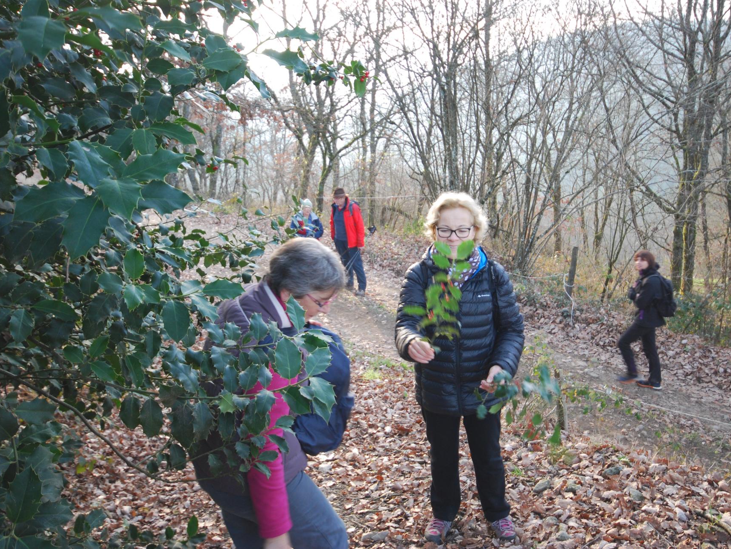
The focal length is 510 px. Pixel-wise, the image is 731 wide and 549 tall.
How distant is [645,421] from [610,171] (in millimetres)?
6028

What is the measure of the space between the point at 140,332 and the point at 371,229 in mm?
11266

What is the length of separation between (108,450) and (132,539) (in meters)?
3.72

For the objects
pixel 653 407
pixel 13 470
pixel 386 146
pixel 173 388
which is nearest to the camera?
pixel 13 470

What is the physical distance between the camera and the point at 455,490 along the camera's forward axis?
330 cm

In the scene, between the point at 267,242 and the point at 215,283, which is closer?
the point at 215,283

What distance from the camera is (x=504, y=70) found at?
11.3 meters

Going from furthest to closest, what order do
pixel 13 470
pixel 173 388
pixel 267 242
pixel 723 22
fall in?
pixel 723 22 → pixel 267 242 → pixel 173 388 → pixel 13 470

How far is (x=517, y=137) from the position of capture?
11.7 meters

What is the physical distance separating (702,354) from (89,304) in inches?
422

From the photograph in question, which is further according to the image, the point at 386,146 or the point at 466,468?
the point at 386,146

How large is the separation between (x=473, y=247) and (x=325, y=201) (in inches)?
768

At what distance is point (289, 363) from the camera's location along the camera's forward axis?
4.61ft

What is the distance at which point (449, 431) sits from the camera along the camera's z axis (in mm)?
3088

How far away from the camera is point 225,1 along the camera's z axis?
1719mm

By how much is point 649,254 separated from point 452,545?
6.30 metres

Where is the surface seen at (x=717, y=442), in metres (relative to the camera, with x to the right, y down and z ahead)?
(4.73, 2.26, 6.71)

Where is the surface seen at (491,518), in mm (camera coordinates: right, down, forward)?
(811, 1564, 3254)

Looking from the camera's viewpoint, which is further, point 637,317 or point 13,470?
point 637,317

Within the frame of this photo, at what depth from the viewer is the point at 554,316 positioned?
10552 mm

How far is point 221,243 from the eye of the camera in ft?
10.4

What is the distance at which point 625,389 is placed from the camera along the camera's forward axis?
8061mm

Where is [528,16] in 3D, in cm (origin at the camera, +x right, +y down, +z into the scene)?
(351, -555, 1088)
